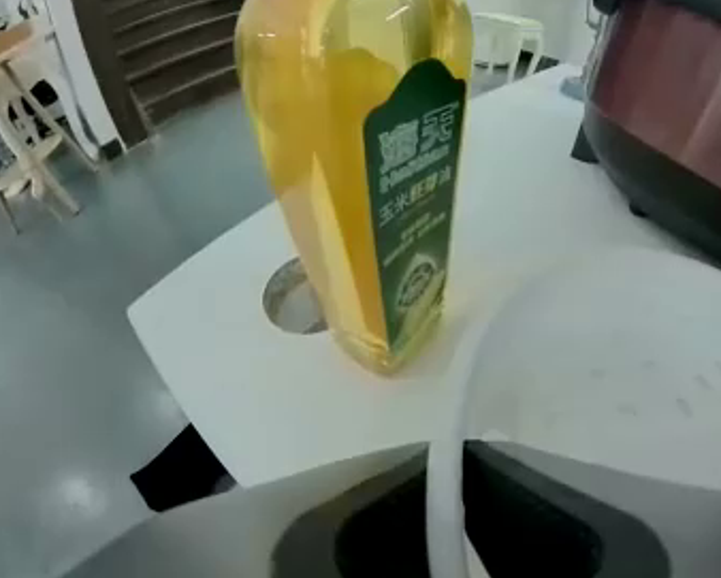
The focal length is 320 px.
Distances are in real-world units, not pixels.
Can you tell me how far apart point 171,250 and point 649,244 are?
1.223 metres

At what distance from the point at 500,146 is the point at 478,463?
0.976ft

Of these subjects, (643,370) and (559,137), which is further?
(559,137)

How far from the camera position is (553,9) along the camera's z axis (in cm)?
145.8

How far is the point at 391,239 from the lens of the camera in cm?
9.5

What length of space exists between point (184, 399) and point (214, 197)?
3.952 ft

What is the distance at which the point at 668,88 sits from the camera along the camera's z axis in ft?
0.363

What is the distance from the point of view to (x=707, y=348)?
107mm

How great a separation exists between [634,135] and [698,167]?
0.047 meters

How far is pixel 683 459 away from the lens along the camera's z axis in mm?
94

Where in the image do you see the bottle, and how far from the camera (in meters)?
(361, 148), 0.072 meters

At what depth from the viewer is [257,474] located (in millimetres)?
136

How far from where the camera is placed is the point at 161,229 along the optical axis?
1.135 m

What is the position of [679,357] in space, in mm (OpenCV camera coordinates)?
(163, 38, 113)

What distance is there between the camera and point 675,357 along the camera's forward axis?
114 millimetres

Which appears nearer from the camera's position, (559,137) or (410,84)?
(410,84)

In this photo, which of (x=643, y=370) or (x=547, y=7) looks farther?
(x=547, y=7)

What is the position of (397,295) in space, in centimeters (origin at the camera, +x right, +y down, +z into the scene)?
(1.3, 0.2, 11.4)
